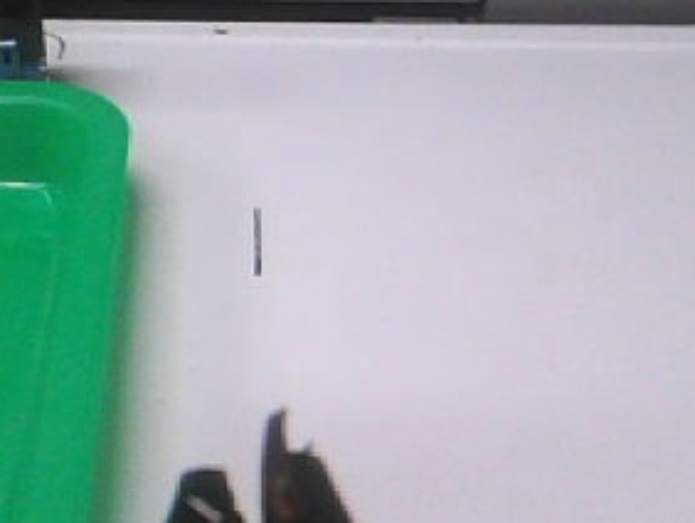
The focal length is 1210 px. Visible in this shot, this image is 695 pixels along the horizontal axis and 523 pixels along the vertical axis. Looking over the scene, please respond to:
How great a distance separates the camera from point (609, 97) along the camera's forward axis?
1.621ft

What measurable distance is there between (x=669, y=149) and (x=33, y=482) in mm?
284

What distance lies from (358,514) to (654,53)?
0.294 m

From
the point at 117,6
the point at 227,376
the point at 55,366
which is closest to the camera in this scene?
the point at 55,366

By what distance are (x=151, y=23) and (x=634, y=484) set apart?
30.2 cm

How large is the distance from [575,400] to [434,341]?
4.3 centimetres

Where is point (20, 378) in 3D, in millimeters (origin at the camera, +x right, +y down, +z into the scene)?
(-92, 33, 336)

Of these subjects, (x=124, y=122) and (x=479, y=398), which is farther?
(x=124, y=122)

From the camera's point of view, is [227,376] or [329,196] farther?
[329,196]

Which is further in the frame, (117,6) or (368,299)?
(117,6)

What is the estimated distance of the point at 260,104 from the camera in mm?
472

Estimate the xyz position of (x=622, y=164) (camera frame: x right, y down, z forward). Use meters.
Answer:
(0.099, -0.036, 0.453)

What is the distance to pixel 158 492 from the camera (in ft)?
1.010

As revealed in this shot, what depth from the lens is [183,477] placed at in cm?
28.9

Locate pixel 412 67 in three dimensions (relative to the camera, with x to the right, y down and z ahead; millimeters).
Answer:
(27, -80, 503)

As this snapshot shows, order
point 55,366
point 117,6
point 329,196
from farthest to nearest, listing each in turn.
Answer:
point 117,6 > point 329,196 > point 55,366

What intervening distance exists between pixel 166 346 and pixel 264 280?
0.045 metres

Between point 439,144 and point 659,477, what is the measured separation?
0.169 meters

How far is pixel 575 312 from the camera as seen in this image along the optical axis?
381 mm

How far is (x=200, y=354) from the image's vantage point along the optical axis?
35.2 centimetres

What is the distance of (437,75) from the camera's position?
19.71 inches

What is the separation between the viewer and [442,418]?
1.111ft

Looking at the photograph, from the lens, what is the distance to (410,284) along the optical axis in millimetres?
386
